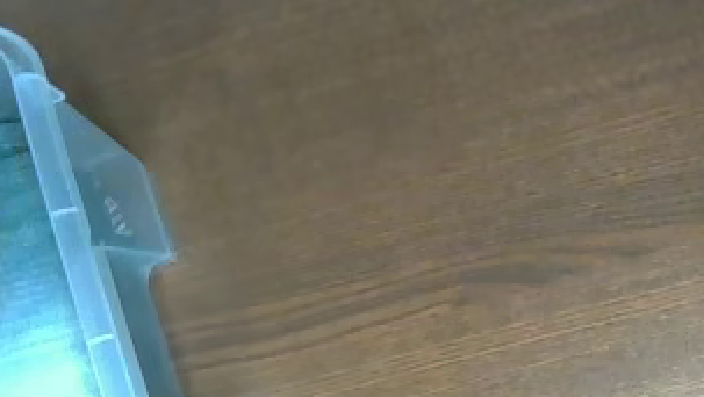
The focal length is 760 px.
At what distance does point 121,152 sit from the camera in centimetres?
40.5

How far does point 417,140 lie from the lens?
416 millimetres

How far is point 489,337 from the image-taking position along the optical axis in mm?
389

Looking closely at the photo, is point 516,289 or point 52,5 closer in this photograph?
point 516,289

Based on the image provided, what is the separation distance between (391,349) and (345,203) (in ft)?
0.273

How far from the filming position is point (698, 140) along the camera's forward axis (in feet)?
1.274

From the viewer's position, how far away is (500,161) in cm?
40.5

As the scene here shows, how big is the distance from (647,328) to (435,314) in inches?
4.31

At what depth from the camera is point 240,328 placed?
41.4 centimetres

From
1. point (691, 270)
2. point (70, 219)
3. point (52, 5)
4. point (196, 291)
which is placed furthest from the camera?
point (52, 5)

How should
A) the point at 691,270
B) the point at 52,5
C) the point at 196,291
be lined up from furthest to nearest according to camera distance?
the point at 52,5
the point at 196,291
the point at 691,270

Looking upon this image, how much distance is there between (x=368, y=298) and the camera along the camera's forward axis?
1.326ft

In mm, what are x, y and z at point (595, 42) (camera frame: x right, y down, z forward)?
(135, -86, 408)

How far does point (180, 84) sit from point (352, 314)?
16.7cm

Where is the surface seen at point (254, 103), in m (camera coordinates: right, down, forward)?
(-0.054, -0.054, 0.437)

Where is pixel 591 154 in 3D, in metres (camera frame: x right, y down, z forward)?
(0.129, -0.024, 0.397)

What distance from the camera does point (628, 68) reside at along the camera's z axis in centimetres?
40.2

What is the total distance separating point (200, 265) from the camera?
1.392ft

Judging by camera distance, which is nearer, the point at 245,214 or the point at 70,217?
the point at 70,217

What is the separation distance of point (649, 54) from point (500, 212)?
0.120 meters

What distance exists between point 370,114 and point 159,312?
0.523 ft

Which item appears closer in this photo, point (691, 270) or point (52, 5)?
point (691, 270)

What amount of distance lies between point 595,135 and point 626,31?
6.2 cm
